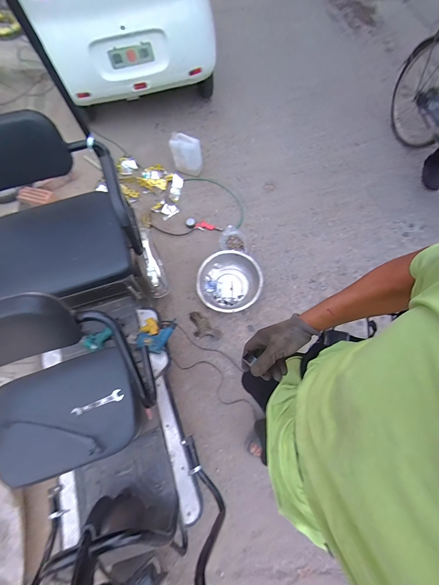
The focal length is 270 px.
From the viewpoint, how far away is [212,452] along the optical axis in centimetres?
133.8

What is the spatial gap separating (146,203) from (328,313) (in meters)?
1.793

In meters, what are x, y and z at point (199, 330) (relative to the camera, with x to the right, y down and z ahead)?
(-0.118, 0.222, 1.556)

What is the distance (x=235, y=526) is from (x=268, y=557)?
0.184 meters

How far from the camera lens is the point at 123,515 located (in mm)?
903

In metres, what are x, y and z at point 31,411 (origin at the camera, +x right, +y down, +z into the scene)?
(-0.601, 0.380, 0.859)

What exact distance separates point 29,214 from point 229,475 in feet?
5.048

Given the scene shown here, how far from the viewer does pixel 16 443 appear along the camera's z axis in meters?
0.826

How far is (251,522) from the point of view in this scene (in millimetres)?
1229

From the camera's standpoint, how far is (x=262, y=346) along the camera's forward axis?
52.7 cm

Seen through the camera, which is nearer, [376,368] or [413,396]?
[413,396]

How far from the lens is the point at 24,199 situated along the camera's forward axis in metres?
1.996

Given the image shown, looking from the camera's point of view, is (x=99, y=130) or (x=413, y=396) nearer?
(x=413, y=396)

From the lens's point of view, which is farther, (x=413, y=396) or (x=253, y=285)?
(x=253, y=285)

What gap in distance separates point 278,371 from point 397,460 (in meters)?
0.315

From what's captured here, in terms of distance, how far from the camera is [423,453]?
0.203 m

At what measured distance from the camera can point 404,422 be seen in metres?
0.221

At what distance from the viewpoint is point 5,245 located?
3.994 ft

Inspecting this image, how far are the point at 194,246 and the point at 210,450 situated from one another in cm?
117.9

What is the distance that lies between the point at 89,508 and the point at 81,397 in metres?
0.586

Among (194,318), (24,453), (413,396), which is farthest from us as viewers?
(194,318)

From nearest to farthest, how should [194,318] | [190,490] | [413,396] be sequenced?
[413,396] → [190,490] → [194,318]

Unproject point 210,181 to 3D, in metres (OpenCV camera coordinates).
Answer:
(-0.066, -0.813, 1.967)
